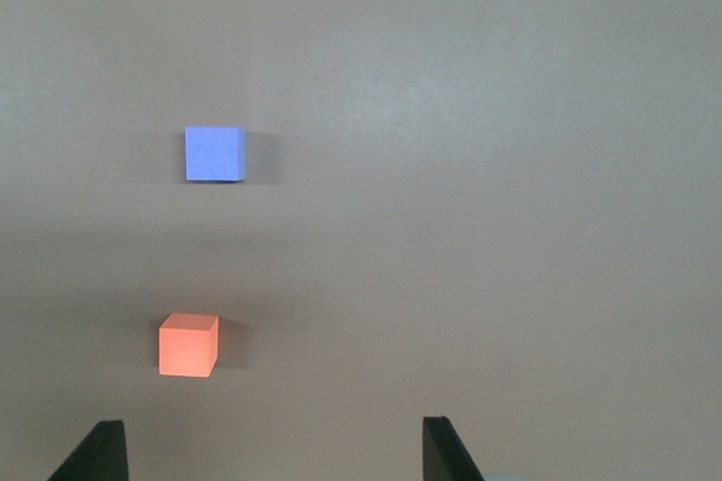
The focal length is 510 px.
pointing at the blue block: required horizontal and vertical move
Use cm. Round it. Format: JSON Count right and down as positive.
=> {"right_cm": -9, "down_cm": -12}
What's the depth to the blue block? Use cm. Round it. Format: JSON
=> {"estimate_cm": 57}
